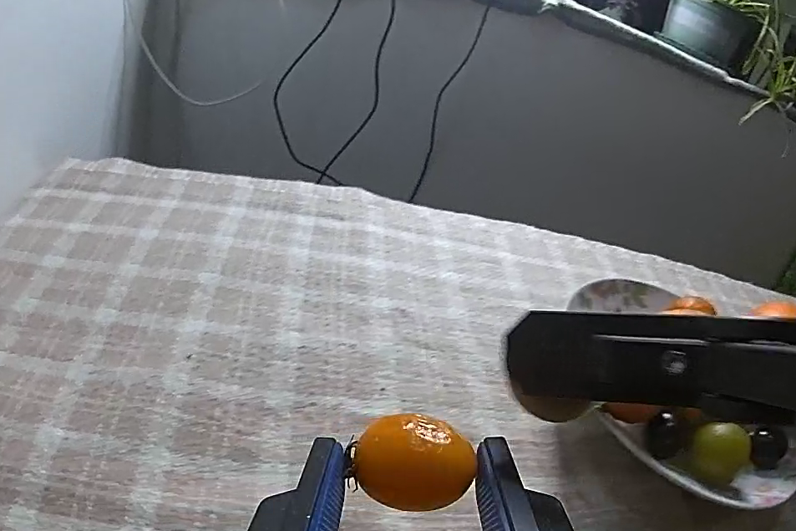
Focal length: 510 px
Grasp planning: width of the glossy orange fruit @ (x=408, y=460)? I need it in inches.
1.1 inches.
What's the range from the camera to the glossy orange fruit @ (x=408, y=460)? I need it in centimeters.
11.2 centimeters.
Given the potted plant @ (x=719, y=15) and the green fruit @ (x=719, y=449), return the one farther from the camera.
The potted plant.
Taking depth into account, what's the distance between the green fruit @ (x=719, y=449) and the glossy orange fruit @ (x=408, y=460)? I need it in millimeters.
179 millimeters.
